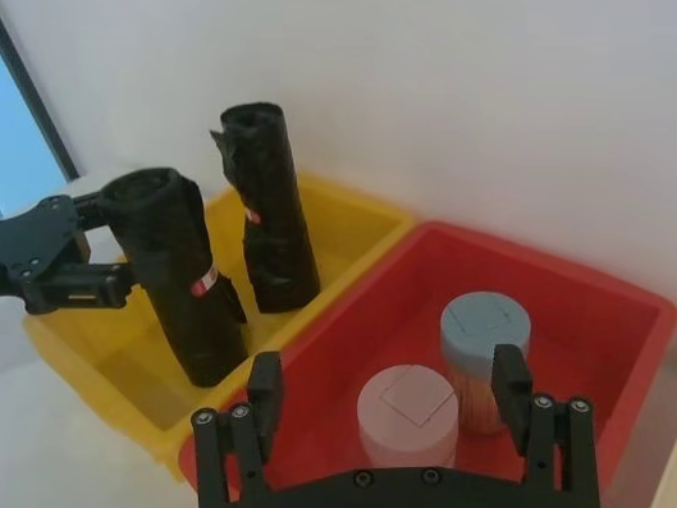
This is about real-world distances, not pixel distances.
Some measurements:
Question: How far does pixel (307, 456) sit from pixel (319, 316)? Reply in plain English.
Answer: Close to 8.9 centimetres.

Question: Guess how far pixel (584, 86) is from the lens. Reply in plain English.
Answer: 27.3 centimetres.

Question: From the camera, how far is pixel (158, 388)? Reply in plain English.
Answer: Depth: 37.6 centimetres.

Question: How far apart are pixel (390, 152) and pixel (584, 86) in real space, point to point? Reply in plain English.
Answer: ~15.8 centimetres

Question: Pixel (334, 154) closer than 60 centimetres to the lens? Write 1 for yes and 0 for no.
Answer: 1

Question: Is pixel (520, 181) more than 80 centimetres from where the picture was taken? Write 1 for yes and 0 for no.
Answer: 0

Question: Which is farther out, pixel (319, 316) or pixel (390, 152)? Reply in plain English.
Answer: pixel (390, 152)

